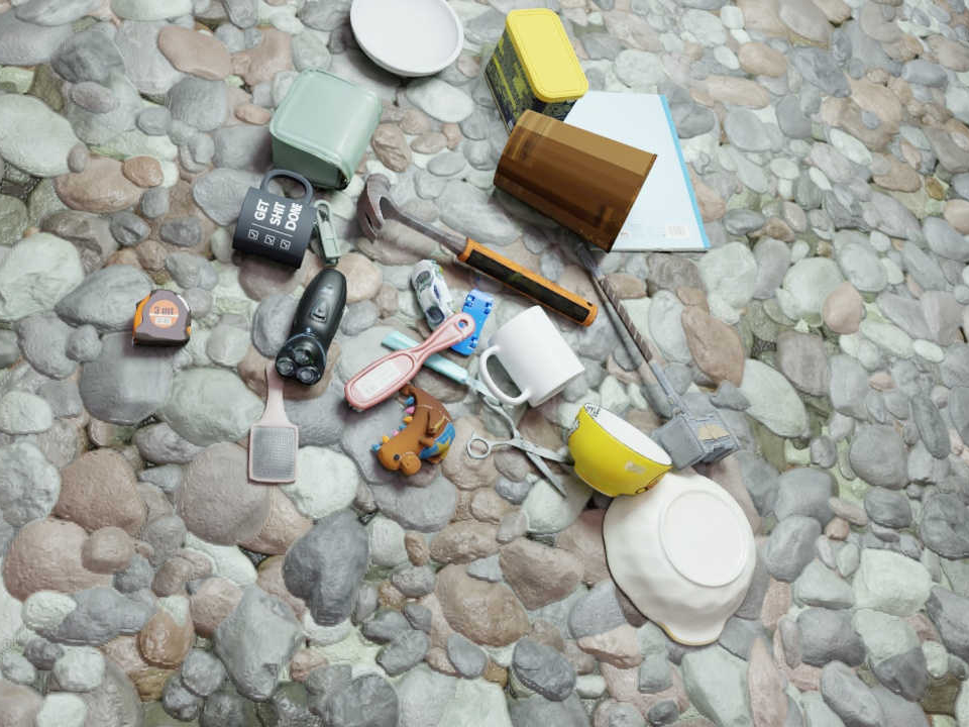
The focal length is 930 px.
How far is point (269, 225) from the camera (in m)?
0.993
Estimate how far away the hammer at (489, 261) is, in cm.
108.4
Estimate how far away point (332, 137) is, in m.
1.060
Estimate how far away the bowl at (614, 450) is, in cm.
102.6
